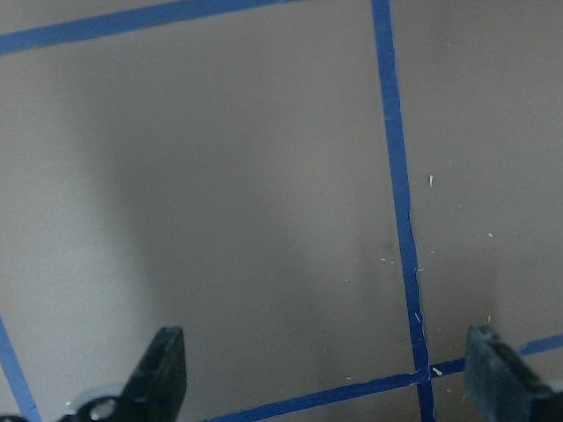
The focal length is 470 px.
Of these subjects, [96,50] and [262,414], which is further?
[262,414]

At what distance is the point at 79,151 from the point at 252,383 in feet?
0.554

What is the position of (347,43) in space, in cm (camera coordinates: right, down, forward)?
(3.5, -8.8, 24.8)

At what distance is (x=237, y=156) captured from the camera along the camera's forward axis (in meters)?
0.257

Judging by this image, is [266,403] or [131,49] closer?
[131,49]

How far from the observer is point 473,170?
0.269 metres

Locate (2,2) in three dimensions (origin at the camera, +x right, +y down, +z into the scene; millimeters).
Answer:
(-135, -101, 231)

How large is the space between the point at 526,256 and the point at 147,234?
0.741ft

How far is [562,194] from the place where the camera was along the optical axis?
10.90 inches

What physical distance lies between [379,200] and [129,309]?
157 millimetres

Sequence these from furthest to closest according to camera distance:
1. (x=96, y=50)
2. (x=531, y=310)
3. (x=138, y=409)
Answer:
(x=531, y=310) > (x=96, y=50) > (x=138, y=409)

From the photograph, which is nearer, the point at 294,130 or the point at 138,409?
the point at 138,409

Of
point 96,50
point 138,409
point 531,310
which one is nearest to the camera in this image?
point 138,409

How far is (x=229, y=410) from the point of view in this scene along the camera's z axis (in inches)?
11.56

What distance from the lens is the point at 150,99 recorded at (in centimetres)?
24.7

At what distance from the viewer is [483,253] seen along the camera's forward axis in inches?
11.09

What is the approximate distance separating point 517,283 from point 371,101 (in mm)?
147

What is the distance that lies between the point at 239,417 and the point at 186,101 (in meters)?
0.194

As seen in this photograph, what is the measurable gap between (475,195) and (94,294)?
0.227 meters

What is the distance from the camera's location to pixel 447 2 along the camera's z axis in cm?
24.7

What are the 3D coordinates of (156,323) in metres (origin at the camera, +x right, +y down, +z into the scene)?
(-0.073, 0.066, 0.277)

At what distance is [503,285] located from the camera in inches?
11.34

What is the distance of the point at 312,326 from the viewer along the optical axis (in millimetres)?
285
